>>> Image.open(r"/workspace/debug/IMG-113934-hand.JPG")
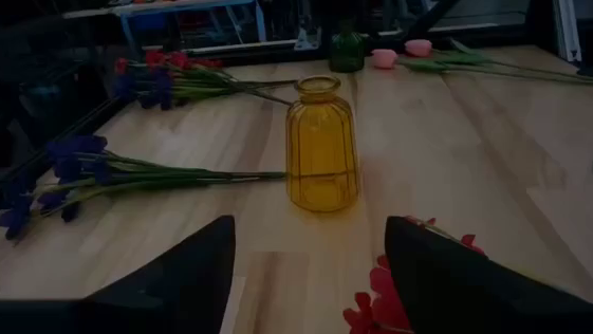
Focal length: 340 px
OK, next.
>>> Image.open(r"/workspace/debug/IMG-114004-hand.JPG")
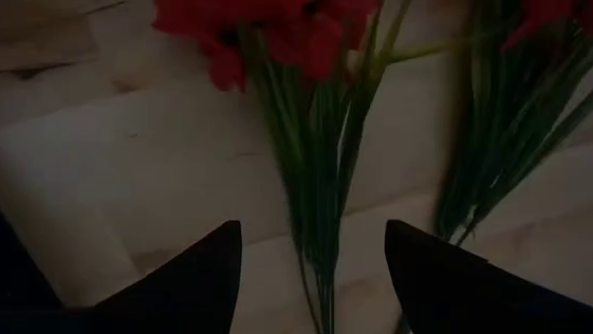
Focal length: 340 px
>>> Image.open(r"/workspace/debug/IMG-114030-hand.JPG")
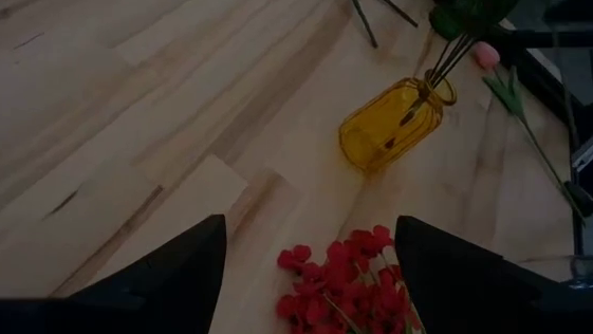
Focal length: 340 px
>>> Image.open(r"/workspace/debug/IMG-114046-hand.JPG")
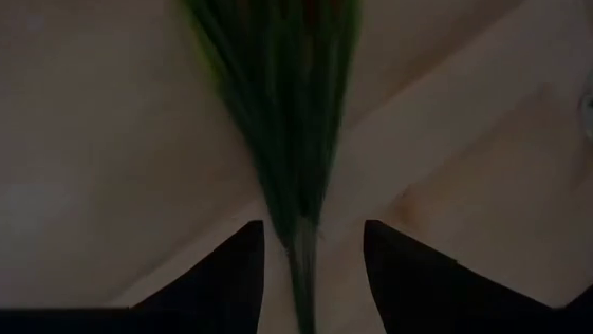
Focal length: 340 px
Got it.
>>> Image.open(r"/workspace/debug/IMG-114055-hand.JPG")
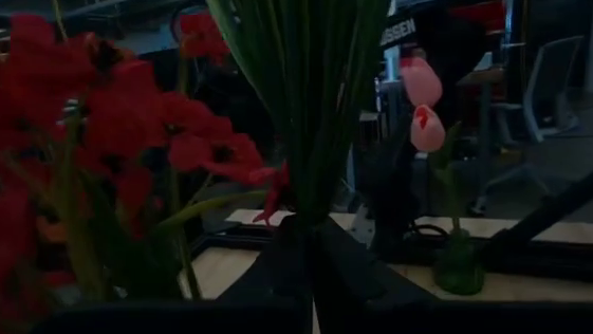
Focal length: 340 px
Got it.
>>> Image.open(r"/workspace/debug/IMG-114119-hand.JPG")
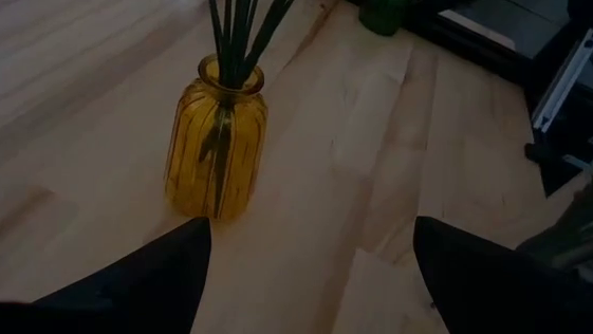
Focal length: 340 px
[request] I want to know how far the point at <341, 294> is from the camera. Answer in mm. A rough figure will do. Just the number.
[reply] 248
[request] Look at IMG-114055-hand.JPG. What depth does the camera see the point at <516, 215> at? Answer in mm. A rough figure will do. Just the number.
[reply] 2386
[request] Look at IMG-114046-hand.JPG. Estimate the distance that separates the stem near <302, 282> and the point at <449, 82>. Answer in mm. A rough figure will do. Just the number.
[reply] 124
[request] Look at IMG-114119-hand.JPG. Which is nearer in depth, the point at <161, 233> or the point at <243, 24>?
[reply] point at <243, 24>
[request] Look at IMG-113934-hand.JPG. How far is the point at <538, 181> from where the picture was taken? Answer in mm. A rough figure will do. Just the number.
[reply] 319
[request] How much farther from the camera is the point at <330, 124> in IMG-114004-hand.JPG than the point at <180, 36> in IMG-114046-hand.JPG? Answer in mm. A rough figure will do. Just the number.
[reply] 21
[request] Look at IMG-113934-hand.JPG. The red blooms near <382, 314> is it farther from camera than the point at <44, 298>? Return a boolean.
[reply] False
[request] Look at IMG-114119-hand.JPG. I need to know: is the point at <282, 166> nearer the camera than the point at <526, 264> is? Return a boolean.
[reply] False
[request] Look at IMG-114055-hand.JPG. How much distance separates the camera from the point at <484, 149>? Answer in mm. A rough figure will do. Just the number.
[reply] 2755
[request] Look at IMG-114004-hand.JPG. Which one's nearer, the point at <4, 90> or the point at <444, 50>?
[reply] point at <4, 90>
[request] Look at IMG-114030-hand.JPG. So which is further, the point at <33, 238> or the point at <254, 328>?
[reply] point at <254, 328>
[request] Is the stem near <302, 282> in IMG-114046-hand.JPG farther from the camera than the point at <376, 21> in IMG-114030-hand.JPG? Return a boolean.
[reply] False
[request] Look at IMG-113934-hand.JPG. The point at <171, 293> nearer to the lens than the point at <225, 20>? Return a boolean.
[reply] True
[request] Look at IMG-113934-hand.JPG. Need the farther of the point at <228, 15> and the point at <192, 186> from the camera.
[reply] point at <228, 15>
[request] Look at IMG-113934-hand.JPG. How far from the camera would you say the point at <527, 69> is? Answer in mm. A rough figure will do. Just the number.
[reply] 548
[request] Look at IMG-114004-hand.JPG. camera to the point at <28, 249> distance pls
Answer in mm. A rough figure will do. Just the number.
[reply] 161
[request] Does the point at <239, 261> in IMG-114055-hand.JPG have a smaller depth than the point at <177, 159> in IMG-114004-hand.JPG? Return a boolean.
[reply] False
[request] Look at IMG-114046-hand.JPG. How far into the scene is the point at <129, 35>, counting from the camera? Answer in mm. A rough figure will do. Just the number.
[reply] 130
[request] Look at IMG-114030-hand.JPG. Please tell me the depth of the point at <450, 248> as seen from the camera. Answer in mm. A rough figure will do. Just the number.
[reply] 81
